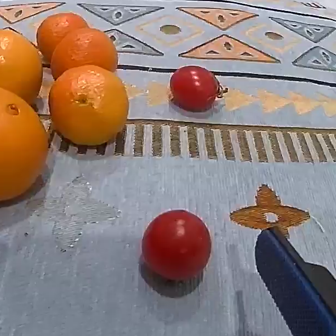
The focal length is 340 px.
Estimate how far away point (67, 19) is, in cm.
23.6
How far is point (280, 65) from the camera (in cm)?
25.6
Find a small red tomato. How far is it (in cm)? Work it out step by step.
Location: (176, 244)
Edge pixels: (140, 245), (211, 245)
Size in the image = 211 - 140 = 71 px
Actual size ≈ 2.8 cm
Distance from the camera = focal length × actual size / size in the image = 340 × 2.8 / 71 = 13.4 cm
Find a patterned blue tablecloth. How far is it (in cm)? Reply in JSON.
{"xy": [227, 323], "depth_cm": 11.9}
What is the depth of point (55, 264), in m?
0.140
